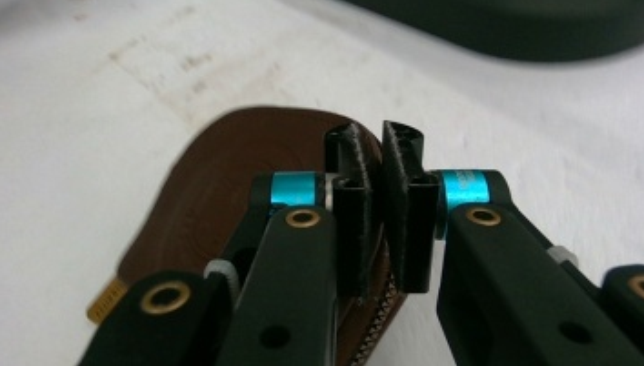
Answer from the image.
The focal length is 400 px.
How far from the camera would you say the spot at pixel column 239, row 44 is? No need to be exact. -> The camera sees the spot at pixel column 239, row 44 at a depth of 27 centimetres.
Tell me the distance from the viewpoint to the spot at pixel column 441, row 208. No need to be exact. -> In this image, the depth of the spot at pixel column 441, row 208 is roughly 9 centimetres.
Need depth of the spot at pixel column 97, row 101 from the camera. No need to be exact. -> From where the picture was taken, the spot at pixel column 97, row 101 is about 26 centimetres away.
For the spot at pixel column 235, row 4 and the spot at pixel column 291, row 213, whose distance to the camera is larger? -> Comparing the spot at pixel column 235, row 4 with the spot at pixel column 291, row 213, the object at greater depth is the spot at pixel column 235, row 4.
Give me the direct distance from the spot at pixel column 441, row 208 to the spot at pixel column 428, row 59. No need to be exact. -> Going straight from the spot at pixel column 441, row 208 to the spot at pixel column 428, row 59 covers 16 centimetres.
